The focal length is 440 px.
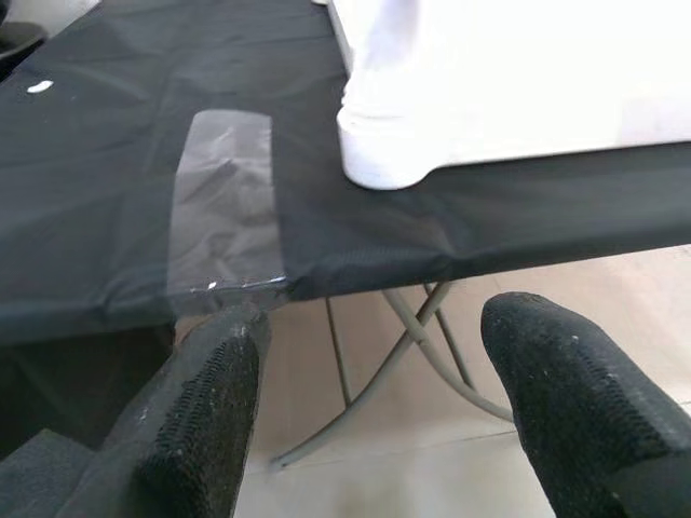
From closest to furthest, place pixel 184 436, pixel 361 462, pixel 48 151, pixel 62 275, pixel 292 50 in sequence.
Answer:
pixel 184 436 → pixel 62 275 → pixel 48 151 → pixel 292 50 → pixel 361 462

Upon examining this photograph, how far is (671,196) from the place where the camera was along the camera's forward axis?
23.6cm

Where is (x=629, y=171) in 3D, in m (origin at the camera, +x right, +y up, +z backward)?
(0.168, 0.053, -0.256)

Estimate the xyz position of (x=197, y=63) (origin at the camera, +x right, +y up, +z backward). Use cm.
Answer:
(-14.7, 19.5, -43.2)

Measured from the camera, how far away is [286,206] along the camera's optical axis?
24.9cm

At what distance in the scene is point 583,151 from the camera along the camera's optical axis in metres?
0.272

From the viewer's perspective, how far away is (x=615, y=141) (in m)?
0.260

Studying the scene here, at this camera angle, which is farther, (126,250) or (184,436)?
(126,250)

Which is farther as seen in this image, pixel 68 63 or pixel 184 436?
pixel 68 63

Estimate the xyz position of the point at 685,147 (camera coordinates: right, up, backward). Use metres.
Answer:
(0.212, 0.071, -0.270)

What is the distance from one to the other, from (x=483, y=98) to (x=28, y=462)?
0.246 metres

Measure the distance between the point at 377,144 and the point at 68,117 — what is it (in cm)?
28.2

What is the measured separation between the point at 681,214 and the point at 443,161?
127 mm

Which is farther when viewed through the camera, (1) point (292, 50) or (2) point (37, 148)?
(1) point (292, 50)

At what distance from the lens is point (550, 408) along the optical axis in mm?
74

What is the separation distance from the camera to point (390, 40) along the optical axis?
0.643 feet

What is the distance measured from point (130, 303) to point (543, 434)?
200 mm

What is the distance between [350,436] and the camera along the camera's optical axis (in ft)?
2.781

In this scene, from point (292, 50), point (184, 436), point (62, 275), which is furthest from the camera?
point (292, 50)

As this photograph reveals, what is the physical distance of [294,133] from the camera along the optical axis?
311mm

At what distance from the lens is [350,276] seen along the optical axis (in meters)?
0.222

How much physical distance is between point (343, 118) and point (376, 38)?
0.050 meters

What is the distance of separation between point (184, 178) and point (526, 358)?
24.7 cm
